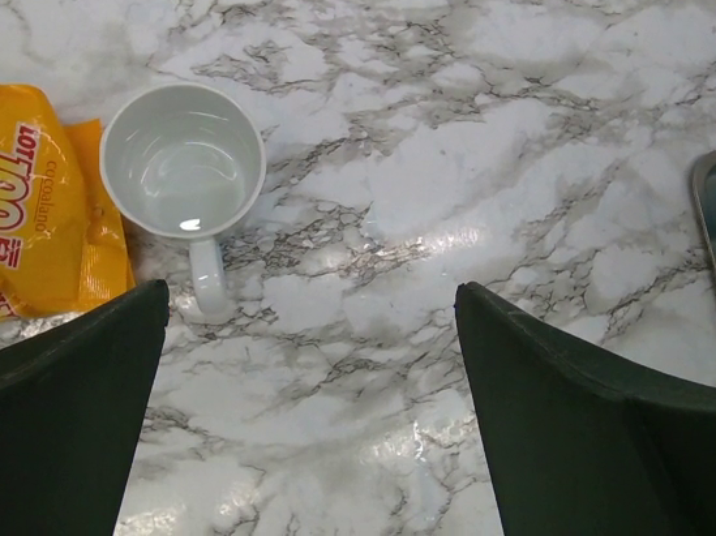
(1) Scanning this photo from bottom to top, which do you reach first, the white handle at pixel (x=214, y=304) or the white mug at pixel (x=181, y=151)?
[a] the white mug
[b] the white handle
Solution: b
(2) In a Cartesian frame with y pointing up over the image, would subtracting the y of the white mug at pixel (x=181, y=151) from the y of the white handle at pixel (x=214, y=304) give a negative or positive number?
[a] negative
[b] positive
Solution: a
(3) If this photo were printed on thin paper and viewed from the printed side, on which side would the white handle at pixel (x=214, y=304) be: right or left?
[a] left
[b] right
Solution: a
